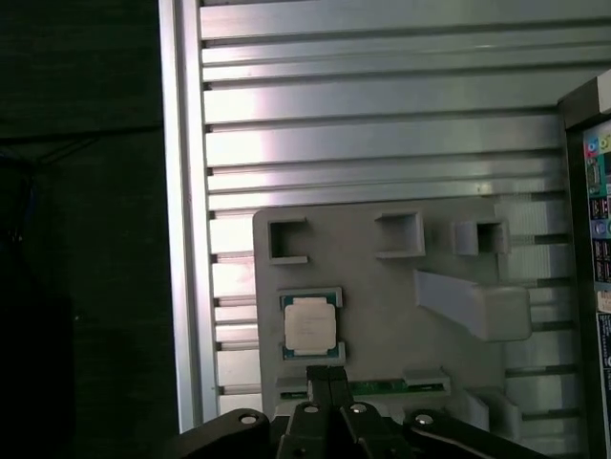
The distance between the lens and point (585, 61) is 34.8 cm.
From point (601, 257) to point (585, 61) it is 18.3 cm.
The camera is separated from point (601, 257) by 31.7 cm.
